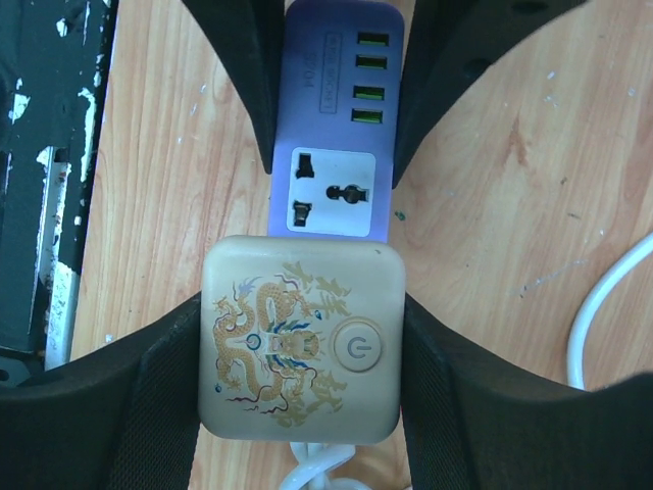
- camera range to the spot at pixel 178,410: 109 mm
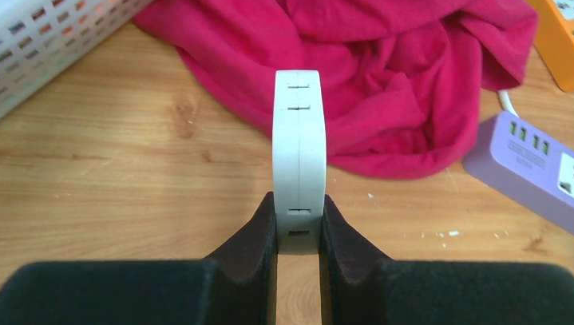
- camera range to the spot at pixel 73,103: 220 mm
